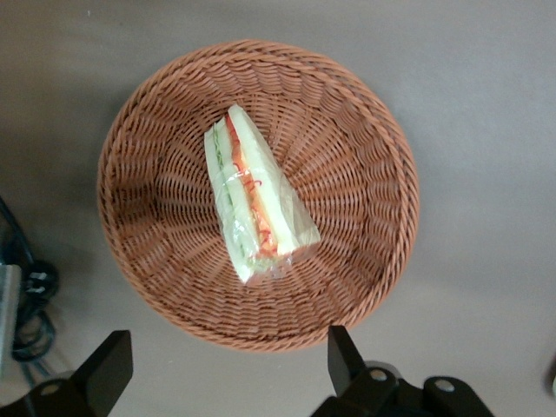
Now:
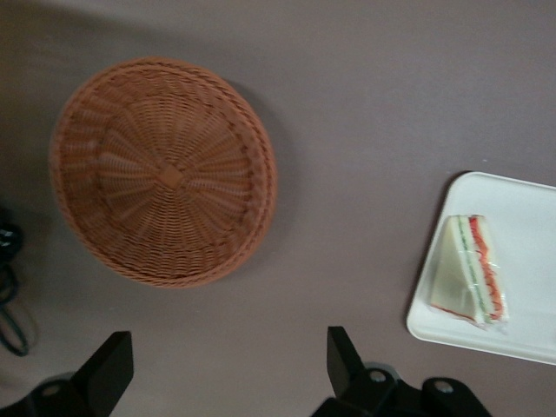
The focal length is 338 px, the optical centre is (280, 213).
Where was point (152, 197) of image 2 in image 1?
hidden
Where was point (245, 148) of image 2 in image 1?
[361, 167]
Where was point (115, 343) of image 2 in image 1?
on the gripper
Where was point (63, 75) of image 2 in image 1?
[110, 67]
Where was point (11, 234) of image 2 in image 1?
[46, 276]
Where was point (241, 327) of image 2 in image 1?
[332, 386]
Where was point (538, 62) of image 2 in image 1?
out of view
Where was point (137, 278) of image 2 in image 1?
[213, 339]
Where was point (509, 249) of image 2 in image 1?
out of view
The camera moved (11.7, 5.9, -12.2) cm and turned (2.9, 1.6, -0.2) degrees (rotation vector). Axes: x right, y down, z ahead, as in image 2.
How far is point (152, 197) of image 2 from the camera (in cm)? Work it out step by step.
Match in image 1: hidden, so can't triangulate
Depth ≈ 47.3 cm
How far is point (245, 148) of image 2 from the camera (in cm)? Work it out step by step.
Match in image 1: (361, 167)
Lens distortion: small
Corrected for the turn = (361, 167) rotated by (-2.9, -1.6, 0.2) degrees = (351, 185)
Parallax in x = 351 − 245 = 106 px
Pixels from centre = 351 − 280 = 71 px
Depth = (focal length × move right − pixels from centre × move ahead) / parallax = (338 × 11.7 − 71 × (-12.2)) / 106 = (3954.6 − (-866.2)) / 106 = 4820.8 / 106 = 45.5 cm
